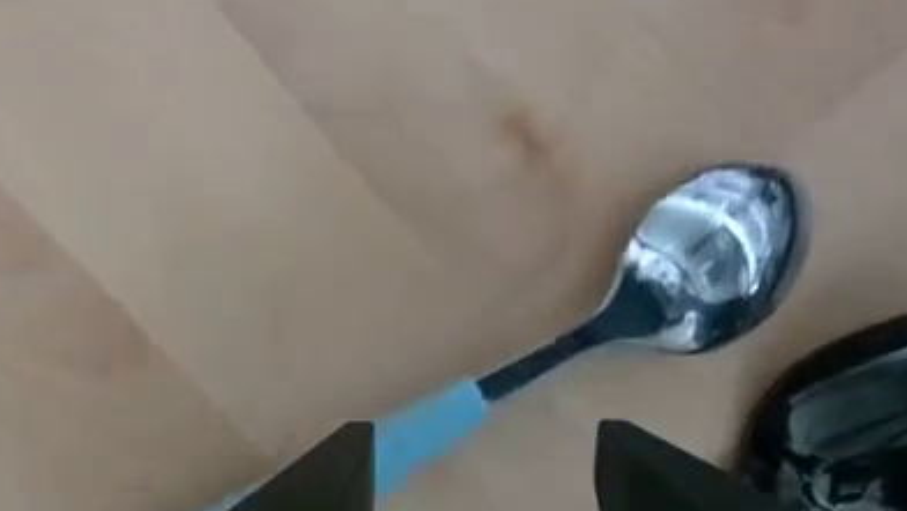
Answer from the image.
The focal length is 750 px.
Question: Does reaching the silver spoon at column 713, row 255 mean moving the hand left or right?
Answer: right

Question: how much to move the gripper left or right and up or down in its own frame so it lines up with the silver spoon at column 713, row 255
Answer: 3.9 cm to the right, 2.2 cm up

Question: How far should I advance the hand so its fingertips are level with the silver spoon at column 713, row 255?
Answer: 2.4 cm

